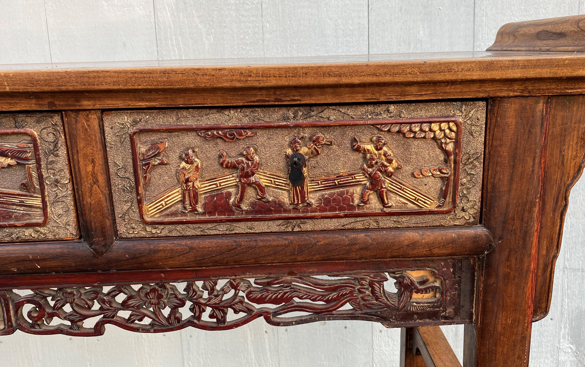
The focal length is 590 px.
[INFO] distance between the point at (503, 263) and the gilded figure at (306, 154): 23 cm
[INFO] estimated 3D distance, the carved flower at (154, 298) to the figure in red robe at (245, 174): 17 cm
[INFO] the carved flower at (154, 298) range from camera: 64 cm
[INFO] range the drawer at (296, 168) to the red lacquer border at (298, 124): 4 cm
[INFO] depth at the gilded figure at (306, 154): 59 cm
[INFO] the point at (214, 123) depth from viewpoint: 59 cm
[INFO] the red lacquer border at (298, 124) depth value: 59 cm
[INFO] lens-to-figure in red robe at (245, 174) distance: 60 cm
